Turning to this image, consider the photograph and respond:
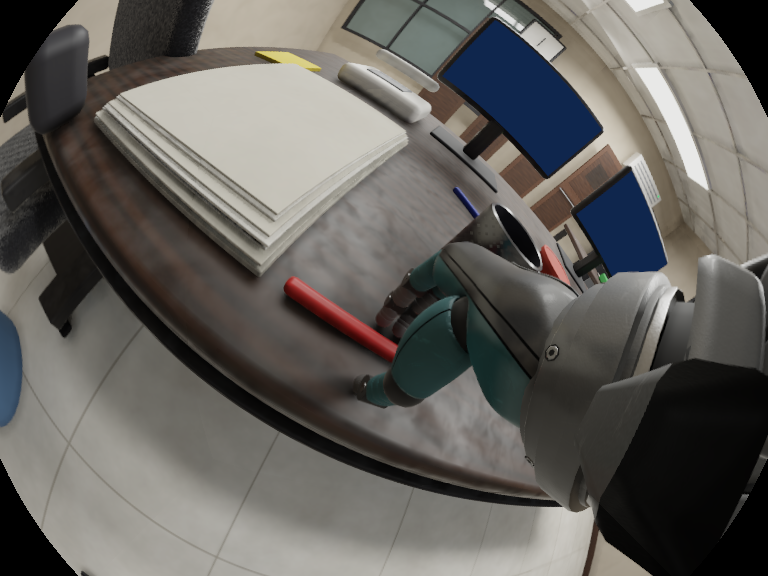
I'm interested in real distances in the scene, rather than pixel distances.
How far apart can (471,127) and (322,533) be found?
4.01 meters

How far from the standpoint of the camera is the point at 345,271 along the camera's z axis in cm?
21.4

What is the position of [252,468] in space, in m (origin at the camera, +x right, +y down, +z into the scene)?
(-0.417, 0.573, 0.583)

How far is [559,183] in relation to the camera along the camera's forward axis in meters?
3.00

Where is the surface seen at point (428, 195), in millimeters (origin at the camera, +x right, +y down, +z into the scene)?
(71, -147, 379)

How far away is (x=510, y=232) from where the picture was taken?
283 mm

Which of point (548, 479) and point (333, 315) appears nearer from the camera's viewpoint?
point (548, 479)

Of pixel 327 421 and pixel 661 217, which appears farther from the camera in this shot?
pixel 661 217

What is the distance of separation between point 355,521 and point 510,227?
102.3 cm

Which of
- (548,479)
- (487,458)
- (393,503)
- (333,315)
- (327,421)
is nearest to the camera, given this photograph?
(548,479)

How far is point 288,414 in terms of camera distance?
14.9 cm

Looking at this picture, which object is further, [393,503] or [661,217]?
[661,217]

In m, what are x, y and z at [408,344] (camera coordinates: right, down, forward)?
(0.010, 0.022, 0.098)

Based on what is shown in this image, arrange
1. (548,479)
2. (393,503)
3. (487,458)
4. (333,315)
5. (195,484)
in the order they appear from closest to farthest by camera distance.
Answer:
(548,479), (333,315), (487,458), (195,484), (393,503)

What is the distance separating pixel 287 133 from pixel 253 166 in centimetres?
7.6

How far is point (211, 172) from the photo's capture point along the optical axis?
148 millimetres

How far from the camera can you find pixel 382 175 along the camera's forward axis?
1.089 ft

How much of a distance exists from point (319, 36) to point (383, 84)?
3.92 metres

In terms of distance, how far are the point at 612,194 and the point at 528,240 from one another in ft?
2.53

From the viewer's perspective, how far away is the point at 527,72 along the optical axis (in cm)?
42.1

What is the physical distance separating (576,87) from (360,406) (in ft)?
13.90

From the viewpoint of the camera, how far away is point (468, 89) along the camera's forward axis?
0.52 meters

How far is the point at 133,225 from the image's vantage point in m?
0.12
